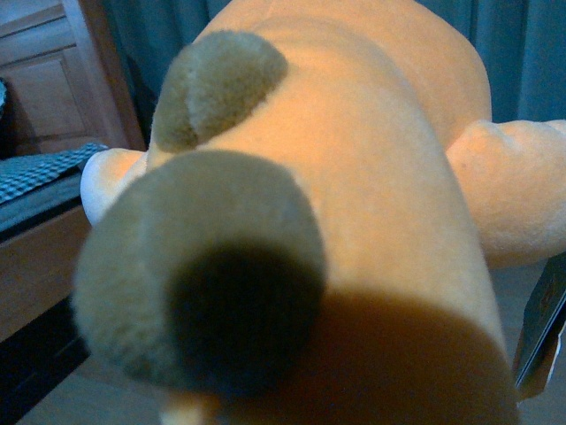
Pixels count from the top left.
Checking: how far is point <418, 306> from my camera right now? Use metres. The depth is 0.06 metres.
What distance separates point <440, 78> from the camera? Use metres. Close to 0.11 metres.
What's the distance to point <520, 217> from the camera position? Use metres. That's 0.10 metres.
Checking: how far is point <236, 215> from my camera right now? Use metres. Estimated at 0.06 metres.
Need depth of point <151, 292> from the camera. Use metres. 0.06 metres.
How far is point <151, 292> from point <440, 78>? Use metres. Estimated: 0.11 metres.
In this picture, how far from the camera is point <197, 211>? Use metres. Close to 0.06 metres.
What's the camera's distance to point <194, 209>? Use metres. About 0.06 metres from the camera.
